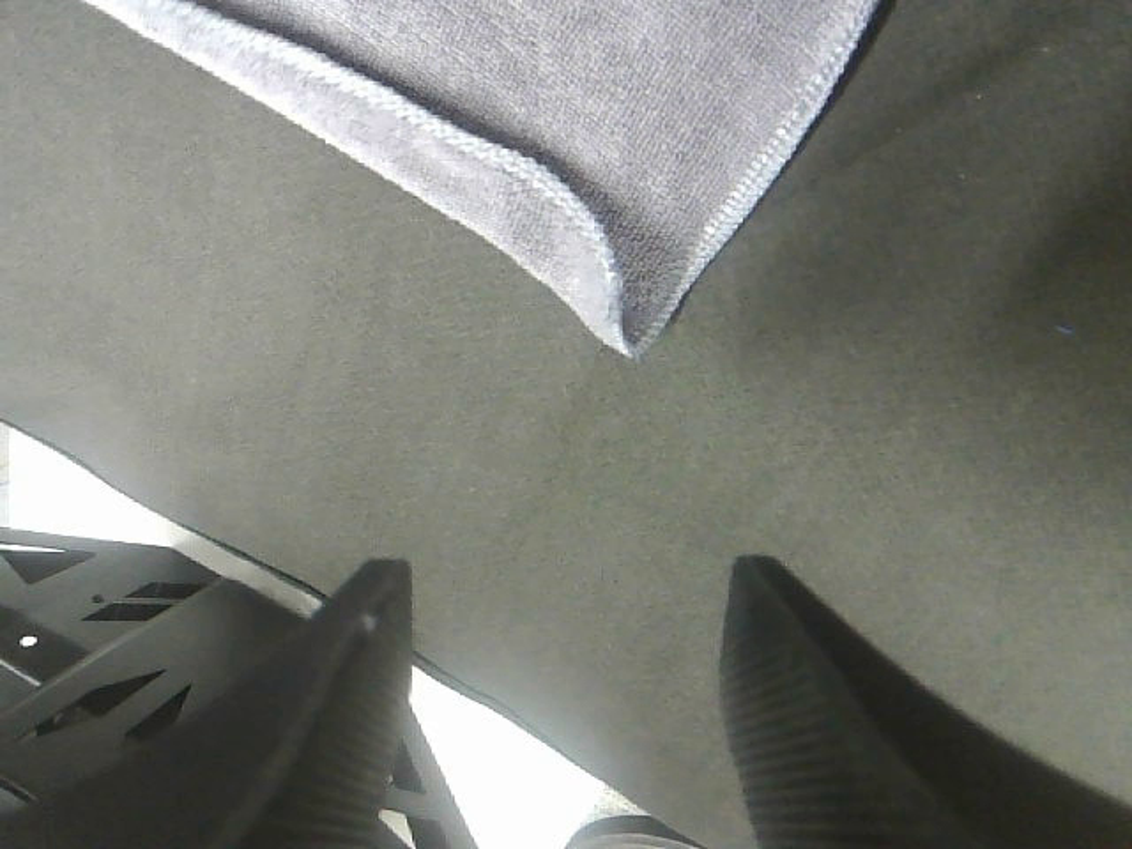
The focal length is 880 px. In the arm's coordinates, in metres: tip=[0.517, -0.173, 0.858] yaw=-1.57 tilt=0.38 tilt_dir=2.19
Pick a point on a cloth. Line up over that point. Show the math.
Cloth: pixel (604, 137)
Spot straight below the gripper: (699, 294)
Error right in the image ≈ -0.025 m
Error up in the image ≈ 0.033 m
Image right, in the arm's axes = (cos(yaw), sin(yaw)) = (cos(-1.57), sin(-1.57)) = (0.001, -1.000)
Image up, in the arm's axes = (-sin(yaw), cos(yaw)) = (1.000, 0.001)
Move = error right · image right + error up · image up = -0.025 · (0.001, -1.000) + 0.033 · (1.000, 0.001) = (0.033, 0.025) m
New position = tip + move = (0.517, -0.173) + (0.033, 0.025) = (0.550, -0.148) m
Distance to move = √(0.033² + 0.025²) = 0.041 m
Lined up to begin with (within 0.02 m)? 0.041 ≥ 0.02, so no
